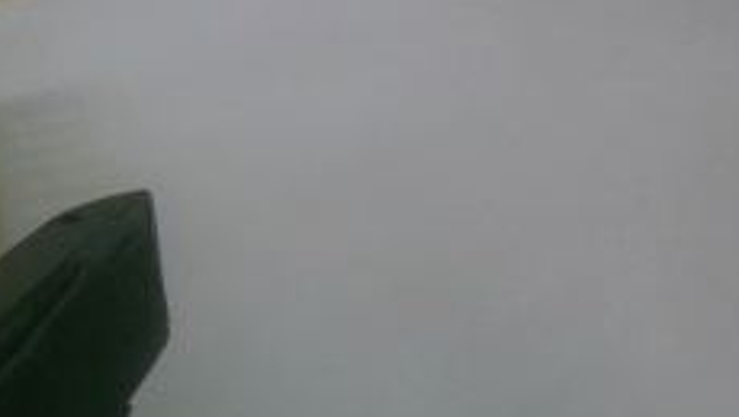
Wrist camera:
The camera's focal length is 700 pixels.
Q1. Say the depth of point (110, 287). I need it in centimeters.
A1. Around 8 centimeters.

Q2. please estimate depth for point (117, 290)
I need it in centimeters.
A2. Its depth is about 8 centimeters.

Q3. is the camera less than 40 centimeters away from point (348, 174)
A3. Yes.

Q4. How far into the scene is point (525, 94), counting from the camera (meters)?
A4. Somewhere near 0.30 meters.

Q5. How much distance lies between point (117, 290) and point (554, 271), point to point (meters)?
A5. Best guess: 0.17 meters.

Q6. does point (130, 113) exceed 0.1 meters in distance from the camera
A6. Yes.

